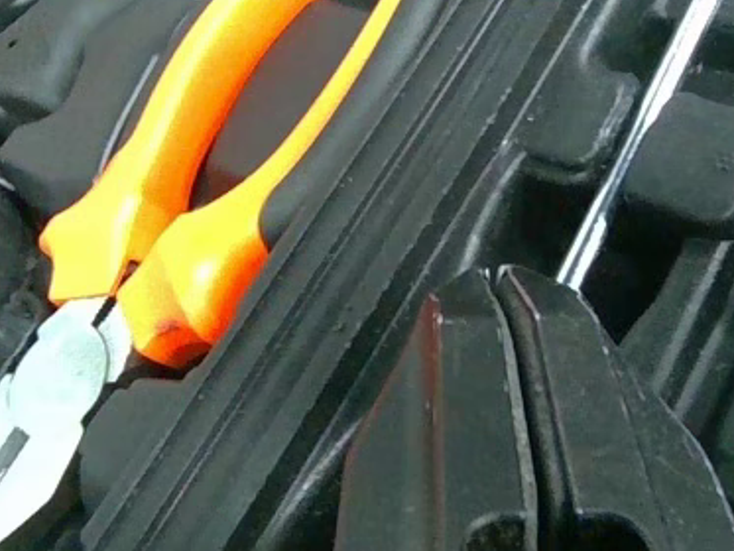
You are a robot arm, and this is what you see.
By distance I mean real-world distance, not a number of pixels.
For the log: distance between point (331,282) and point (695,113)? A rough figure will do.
5 centimetres.
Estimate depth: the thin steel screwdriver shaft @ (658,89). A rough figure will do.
11 centimetres.
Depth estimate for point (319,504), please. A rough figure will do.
10 centimetres.
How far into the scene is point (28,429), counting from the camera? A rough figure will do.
12 centimetres.
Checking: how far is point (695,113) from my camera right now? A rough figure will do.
10 centimetres.
